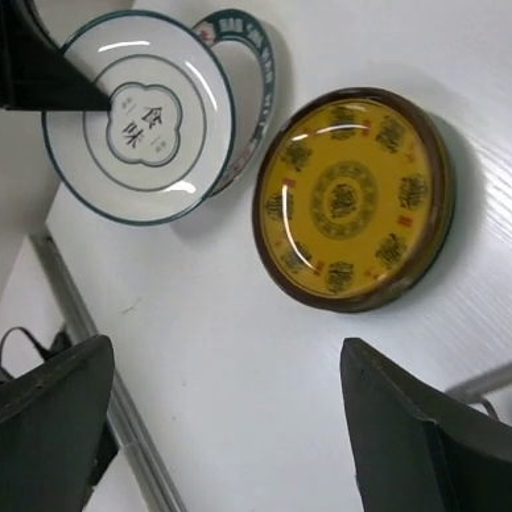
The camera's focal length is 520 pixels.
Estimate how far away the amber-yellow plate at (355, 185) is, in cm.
35.2
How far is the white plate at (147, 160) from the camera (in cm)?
44.2
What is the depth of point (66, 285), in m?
0.725
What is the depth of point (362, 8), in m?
0.386
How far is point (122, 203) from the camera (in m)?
0.474
